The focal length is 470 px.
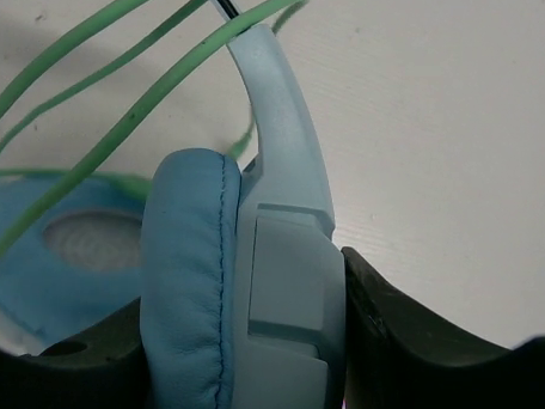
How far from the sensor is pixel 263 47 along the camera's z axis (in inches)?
4.20

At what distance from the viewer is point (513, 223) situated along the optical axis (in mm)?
372

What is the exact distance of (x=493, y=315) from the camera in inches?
14.50

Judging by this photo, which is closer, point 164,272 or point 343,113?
point 164,272

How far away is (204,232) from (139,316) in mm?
20

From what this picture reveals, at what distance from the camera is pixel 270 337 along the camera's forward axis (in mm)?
90

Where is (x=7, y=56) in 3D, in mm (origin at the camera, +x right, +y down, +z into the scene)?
(-172, -96, 300)

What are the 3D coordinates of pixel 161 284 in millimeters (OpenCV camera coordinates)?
(-20, 14, 86)

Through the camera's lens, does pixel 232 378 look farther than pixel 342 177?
No

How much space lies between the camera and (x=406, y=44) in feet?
1.162

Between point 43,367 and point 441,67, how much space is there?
1.225 feet

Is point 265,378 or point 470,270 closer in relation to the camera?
point 265,378

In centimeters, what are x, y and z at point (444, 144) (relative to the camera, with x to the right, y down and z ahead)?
(13.3, -4.7, 36.0)

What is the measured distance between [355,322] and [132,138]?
258 millimetres

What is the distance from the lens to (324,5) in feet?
1.120

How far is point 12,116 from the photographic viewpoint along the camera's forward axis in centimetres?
30.1

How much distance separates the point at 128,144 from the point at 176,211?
238 millimetres

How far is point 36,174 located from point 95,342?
263 mm

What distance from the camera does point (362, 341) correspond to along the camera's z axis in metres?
0.084

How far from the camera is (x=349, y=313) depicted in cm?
9.6
